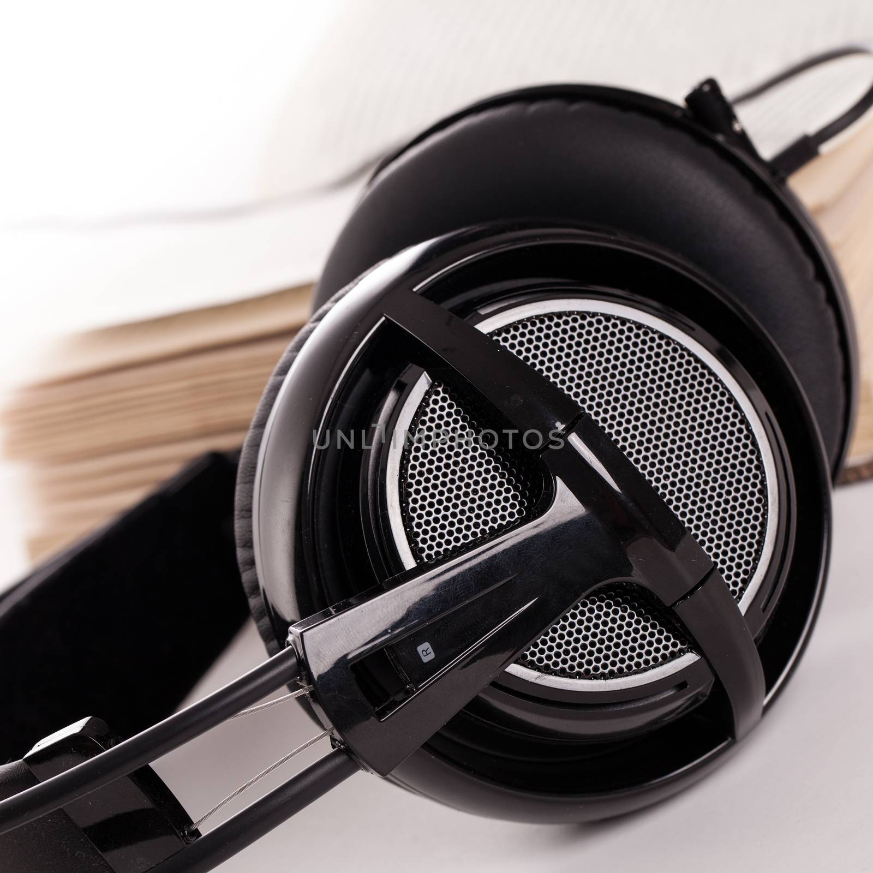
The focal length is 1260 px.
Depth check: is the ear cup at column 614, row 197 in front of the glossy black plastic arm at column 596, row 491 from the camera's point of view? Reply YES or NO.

NO

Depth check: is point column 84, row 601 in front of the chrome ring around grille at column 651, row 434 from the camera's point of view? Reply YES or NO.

NO

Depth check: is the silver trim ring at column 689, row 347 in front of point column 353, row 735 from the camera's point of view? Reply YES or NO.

NO

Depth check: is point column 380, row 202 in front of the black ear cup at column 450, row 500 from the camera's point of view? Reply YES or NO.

NO

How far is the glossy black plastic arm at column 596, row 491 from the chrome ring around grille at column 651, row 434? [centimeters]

approx 1.9 cm

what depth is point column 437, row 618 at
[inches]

Maybe 6.8 in.

